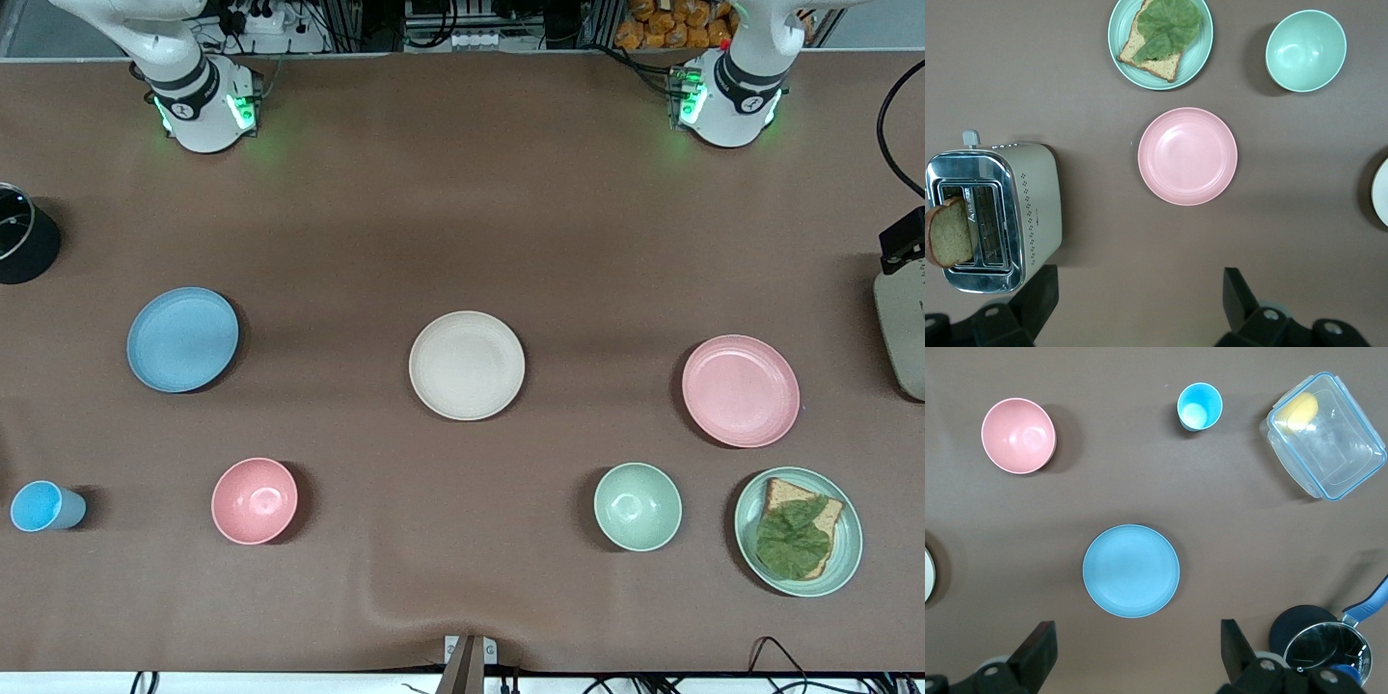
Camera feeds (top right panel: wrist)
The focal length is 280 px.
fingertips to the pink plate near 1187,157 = 43.9 cm
